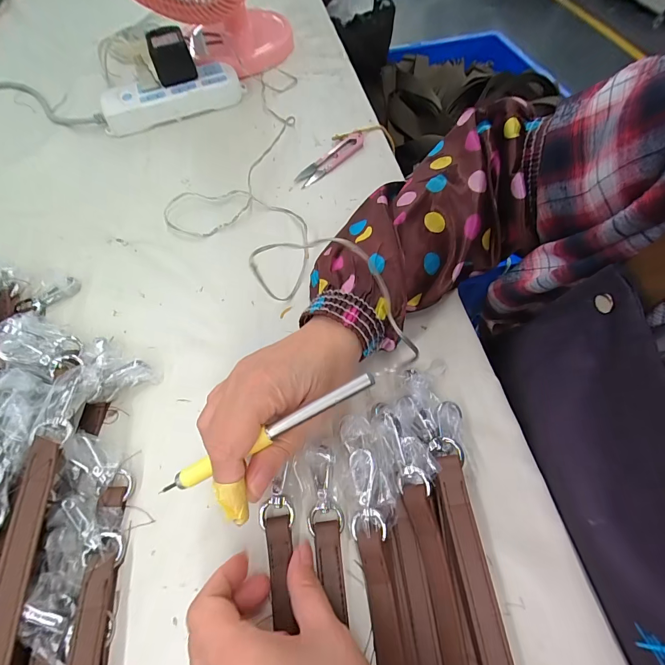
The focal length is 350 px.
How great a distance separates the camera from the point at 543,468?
23.4 centimetres

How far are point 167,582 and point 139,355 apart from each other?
0.555 ft

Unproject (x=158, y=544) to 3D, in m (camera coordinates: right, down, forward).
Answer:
(-0.115, 0.139, 0.227)

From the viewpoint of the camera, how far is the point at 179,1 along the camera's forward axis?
1.563 feet

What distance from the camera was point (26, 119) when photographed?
0.504 metres

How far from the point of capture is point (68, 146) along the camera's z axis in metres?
0.464

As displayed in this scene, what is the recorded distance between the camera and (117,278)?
34.4 centimetres

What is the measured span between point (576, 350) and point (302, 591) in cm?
21.9

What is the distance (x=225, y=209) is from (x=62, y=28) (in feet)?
3.183

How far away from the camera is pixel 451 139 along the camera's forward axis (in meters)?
0.292

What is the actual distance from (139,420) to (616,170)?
0.366 meters

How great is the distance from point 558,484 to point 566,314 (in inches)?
4.37

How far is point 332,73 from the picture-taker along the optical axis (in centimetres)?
51.5

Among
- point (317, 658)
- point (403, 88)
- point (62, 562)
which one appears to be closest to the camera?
point (317, 658)

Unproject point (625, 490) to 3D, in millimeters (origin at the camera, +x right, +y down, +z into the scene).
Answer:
(156, 84, 183)

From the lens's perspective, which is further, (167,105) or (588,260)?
(167,105)

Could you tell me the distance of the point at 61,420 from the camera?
0.233 metres

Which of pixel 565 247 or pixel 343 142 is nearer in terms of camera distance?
pixel 565 247

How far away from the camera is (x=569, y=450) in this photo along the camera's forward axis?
218mm

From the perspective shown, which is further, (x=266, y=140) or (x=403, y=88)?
(x=403, y=88)

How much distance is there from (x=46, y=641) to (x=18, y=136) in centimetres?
60.2

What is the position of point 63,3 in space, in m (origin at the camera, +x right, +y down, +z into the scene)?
(-0.639, -0.781, 0.820)

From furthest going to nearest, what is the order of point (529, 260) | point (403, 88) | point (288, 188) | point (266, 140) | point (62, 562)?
point (403, 88)
point (266, 140)
point (288, 188)
point (529, 260)
point (62, 562)
